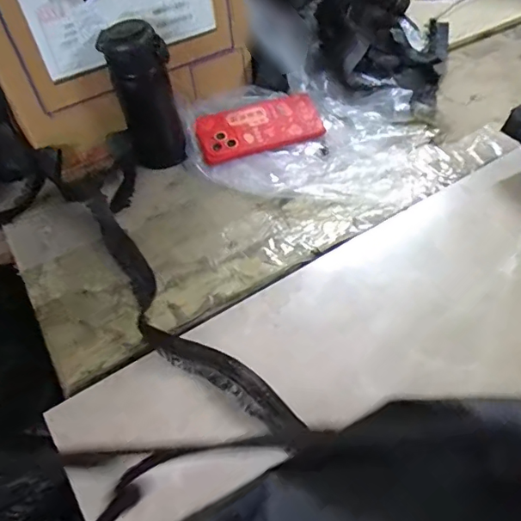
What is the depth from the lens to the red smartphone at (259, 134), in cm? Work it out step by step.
Edge pixels: (197, 143), (318, 113)
Actual span across the view: about 16.7 cm
Apparent span = sqrt((318 - 197)^2 + (143 - 113)^2) = 125 px
Focal length: about 500 px
Depth = focal length * actual span / apparent span = 500 * 16.7 / 125 = 66.8 cm
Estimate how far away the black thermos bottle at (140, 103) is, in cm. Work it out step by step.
Edge pixels: (122, 21), (174, 166)
Actual span across the view: about 18.7 cm
Apparent span = sqrt((174 - 122)^2 + (166 - 21)^2) = 154 px
Depth = focal length * actual span / apparent span = 500 * 18.7 / 154 = 60.7 cm
